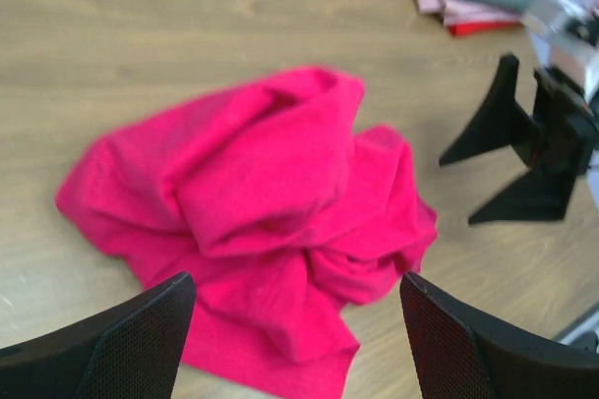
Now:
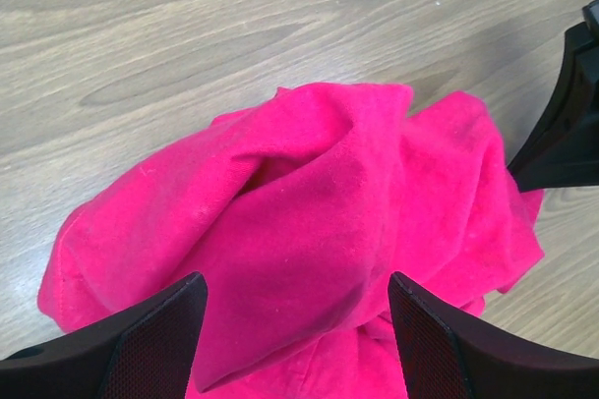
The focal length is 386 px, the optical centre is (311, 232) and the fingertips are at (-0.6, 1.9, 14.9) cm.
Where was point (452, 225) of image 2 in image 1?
[380, 192]
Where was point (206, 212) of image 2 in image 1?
[237, 120]
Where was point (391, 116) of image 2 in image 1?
[355, 90]
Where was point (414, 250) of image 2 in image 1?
[355, 203]
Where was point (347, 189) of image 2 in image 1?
[330, 120]
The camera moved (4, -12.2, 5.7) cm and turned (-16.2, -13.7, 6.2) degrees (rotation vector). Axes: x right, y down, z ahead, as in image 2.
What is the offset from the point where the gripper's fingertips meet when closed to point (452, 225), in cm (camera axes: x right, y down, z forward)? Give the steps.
Same point in image 1: (380, 192)
Lens distortion: small
Corrected for the turn = (380, 192) rotated by (16.2, 13.7, -6.2) degrees = (480, 52)
Parallax in y = 52 - 225 = -173 px
Pixels from centre = 52 - 232 = -180 px
Depth = (focal length * move down - pixels from centre * move ahead) / parallax = (386 * (-12.2) - (-180) * 5.7) / (-173) = (-4709.2 - (-1026)) / (-173) = -3683.2 / (-173) = 21.3 cm
Right of the camera = (x - centre x) * depth / focal length = (452 - 311) * 21.3 / 386 = 7.8 cm
Down from the camera = (y - centre y) * depth / focal length = (225 - 232) * 21.3 / 386 = -0.4 cm
From the fingertips = (right, down, depth) - fingertips = (7.8, -0.4, 21.3) - (-0.6, 1.9, 14.9) = (8.4, -2.3, 6.4) cm
Between the fingers? no
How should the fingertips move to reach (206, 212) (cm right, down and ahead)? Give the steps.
Same point in image 1: (237, 120)
Lens distortion: small
Corrected for the turn = (237, 120) rotated by (16.2, 13.7, -6.2) degrees = (308, -4)
Parallax in y = -4 - 212 = -216 px
Pixels from centre = -4 - 232 = -236 px
Depth = (focal length * move down - pixels from centre * move ahead) / parallax = (386 * (-12.2) - (-236) * 5.7) / (-216) = (-4709.2 - (-1345.2)) / (-216) = -3364 / (-216) = 15.6 cm
Right of the camera = (x - centre x) * depth / focal length = (206 - 311) * 15.6 / 386 = -4.2 cm
Down from the camera = (y - centre y) * depth / focal length = (212 - 232) * 15.6 / 386 = -0.8 cm
From the fingertips = (right, down, depth) - fingertips = (-4.2, -0.8, 15.6) - (-0.6, 1.9, 14.9) = (-3.6, -2.7, 0.7) cm
Between the fingers? no
